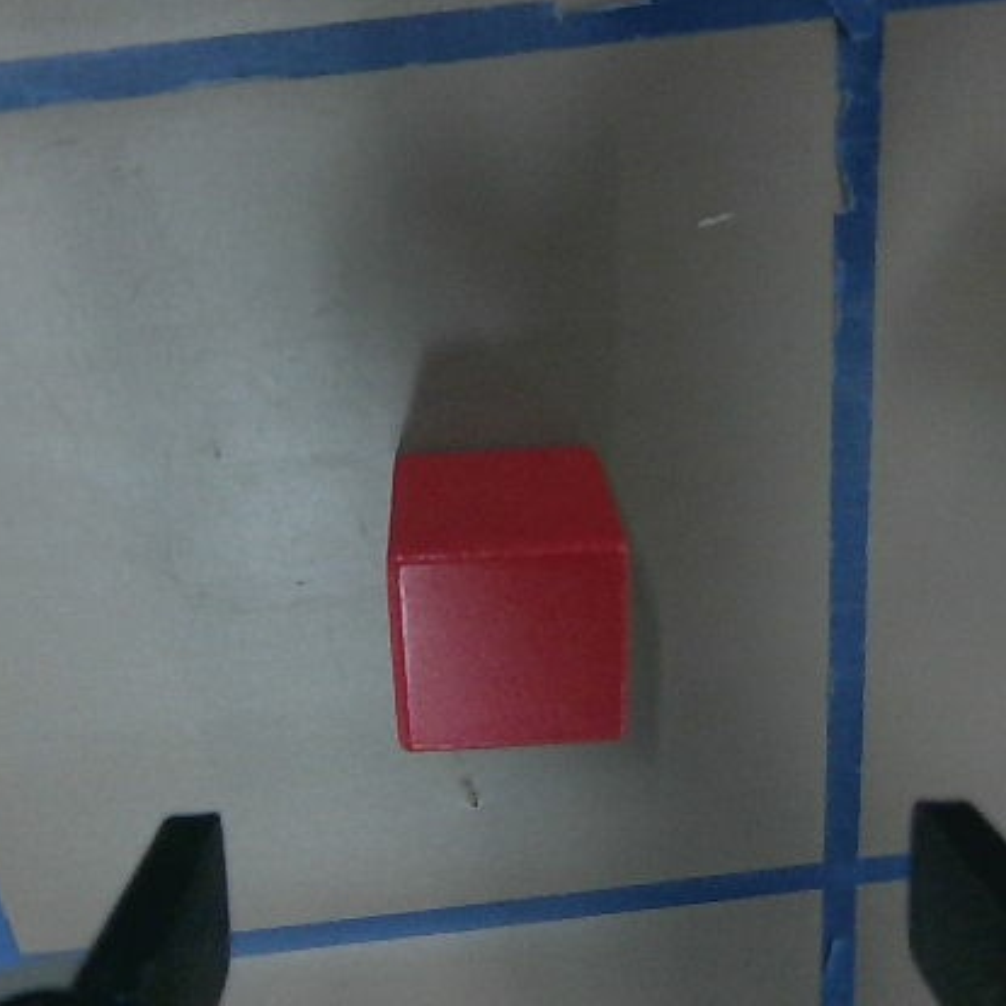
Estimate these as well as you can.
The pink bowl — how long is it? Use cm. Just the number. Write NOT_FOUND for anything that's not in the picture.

NOT_FOUND

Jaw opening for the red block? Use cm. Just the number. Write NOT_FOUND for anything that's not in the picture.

4.8

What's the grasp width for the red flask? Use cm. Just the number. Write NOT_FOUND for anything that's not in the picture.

NOT_FOUND

